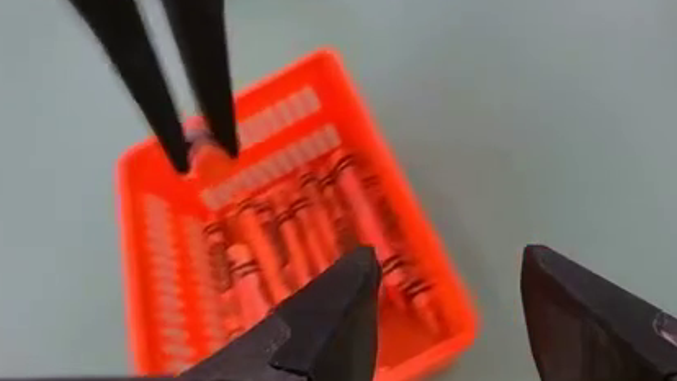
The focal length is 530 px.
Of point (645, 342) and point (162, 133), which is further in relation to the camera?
point (162, 133)

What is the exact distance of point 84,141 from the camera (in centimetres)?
39.1

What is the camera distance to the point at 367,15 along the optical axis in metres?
0.355

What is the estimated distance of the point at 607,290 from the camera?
79 millimetres

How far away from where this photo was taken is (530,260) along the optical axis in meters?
0.097

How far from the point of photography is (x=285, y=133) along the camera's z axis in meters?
0.261

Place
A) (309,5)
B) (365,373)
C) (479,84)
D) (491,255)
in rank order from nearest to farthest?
1. (365,373)
2. (491,255)
3. (479,84)
4. (309,5)

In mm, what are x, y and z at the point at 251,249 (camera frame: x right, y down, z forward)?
(-41, 28, 259)

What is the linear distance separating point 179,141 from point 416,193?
5.27 inches

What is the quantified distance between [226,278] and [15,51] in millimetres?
389

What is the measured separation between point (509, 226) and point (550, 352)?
0.149 metres

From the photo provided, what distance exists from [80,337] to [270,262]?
0.117 meters

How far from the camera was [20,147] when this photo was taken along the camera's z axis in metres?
0.416

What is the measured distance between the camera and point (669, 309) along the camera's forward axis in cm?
18.5

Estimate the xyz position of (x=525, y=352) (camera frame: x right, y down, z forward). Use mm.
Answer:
(72, 63, 199)

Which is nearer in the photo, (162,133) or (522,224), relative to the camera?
(162,133)

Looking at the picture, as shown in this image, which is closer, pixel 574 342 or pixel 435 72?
pixel 574 342

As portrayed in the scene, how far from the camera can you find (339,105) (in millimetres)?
259

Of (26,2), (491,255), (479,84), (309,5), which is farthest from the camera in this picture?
(26,2)

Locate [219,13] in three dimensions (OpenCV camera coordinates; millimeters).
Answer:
(-31, -46, 142)

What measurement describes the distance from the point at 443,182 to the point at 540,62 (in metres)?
0.088

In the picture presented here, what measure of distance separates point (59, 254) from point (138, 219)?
12.7 cm

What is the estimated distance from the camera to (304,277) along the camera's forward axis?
24.1 cm
